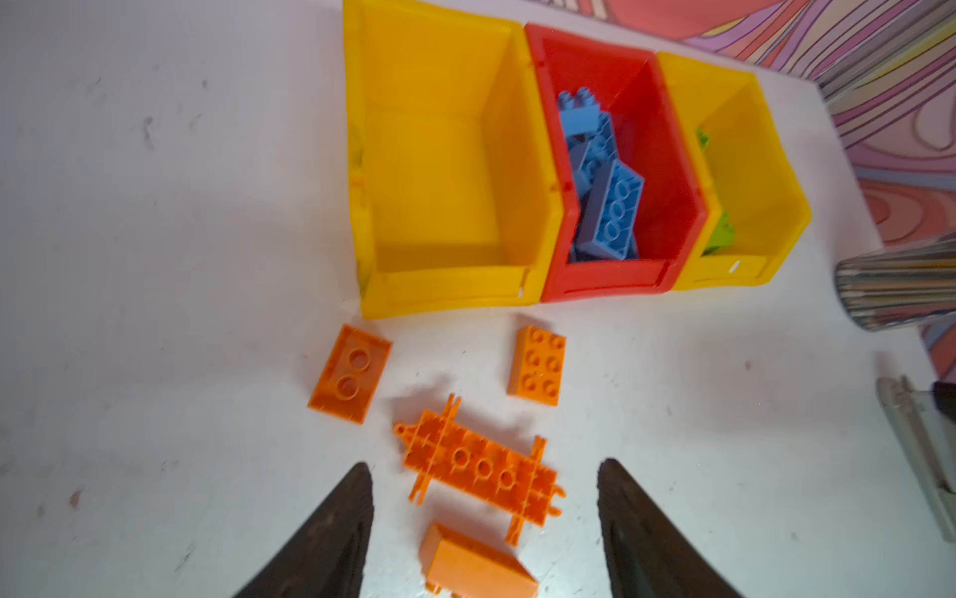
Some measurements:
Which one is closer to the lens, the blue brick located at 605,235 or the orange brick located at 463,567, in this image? The orange brick is nearer.
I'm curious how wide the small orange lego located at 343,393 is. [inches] roughly 1.2 in
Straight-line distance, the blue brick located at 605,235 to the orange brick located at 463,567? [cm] It comes to 21.4 cm.
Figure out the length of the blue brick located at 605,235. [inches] Somewhere around 2.7 in.
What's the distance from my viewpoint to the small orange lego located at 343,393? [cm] The small orange lego located at 343,393 sits about 19.6 cm away.
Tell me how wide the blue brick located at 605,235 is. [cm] Best guess: 3.9 cm.
